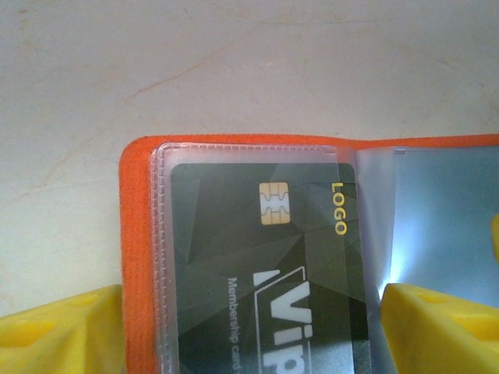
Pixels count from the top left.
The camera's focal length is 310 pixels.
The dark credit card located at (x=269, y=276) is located 1.6 centimetres from the end effector's fingertips.
